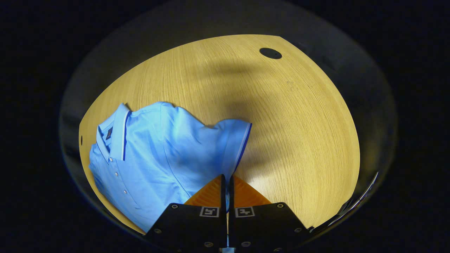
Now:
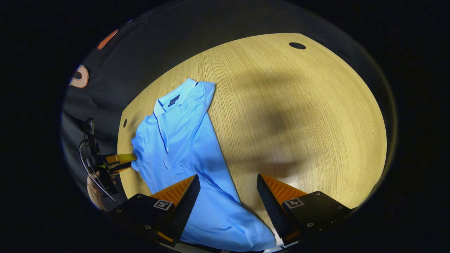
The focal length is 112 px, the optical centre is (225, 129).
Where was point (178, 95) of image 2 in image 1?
[112, 127]
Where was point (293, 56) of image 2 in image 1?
[261, 70]
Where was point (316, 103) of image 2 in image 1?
[279, 156]
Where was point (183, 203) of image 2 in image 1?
on the gripper
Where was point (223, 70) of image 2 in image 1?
[156, 91]
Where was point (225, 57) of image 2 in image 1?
[165, 69]
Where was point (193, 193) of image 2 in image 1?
on the gripper
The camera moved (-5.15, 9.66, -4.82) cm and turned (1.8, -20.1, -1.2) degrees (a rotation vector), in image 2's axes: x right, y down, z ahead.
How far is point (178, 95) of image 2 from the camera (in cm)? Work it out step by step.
Match in image 1: (112, 127)
Lens distortion: too large to triangulate
Depth ≈ 27.1 cm
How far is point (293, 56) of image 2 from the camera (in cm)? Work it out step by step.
Match in image 1: (261, 70)
Lens distortion: too large to triangulate
Depth ≈ 18.4 cm
